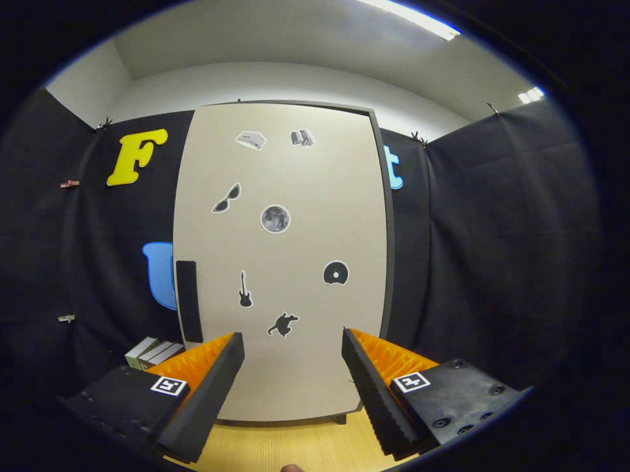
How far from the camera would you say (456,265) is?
774 millimetres

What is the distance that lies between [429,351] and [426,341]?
59 millimetres

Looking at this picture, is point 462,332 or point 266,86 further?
point 266,86

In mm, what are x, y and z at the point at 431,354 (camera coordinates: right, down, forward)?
(585, 638, 770)

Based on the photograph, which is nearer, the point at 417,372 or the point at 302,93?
the point at 417,372

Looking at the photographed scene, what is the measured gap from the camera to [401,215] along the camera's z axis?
886 mm

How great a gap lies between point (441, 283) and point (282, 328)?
82.4 cm

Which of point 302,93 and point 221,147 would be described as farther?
point 302,93

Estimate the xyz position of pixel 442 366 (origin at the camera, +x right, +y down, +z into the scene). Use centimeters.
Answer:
(6.1, 6.6, 6.7)

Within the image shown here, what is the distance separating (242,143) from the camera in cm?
30.8

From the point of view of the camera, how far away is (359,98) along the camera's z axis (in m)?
1.100

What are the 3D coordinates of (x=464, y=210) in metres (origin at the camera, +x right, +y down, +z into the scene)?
(0.634, -0.127, 0.741)

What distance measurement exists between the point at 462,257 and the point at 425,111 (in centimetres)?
138.2

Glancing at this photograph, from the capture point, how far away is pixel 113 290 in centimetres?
52.0

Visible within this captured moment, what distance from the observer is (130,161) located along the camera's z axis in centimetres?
59.8

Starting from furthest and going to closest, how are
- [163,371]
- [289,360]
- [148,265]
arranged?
[148,265]
[289,360]
[163,371]

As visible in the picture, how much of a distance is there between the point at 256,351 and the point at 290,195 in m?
0.282

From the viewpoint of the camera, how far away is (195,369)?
7.7 cm

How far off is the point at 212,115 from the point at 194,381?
16.84 inches

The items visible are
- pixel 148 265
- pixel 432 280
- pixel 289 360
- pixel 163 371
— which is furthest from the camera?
pixel 432 280

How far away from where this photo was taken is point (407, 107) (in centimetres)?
121.5

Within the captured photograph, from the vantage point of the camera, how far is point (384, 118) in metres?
1.114

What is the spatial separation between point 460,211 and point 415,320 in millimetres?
596
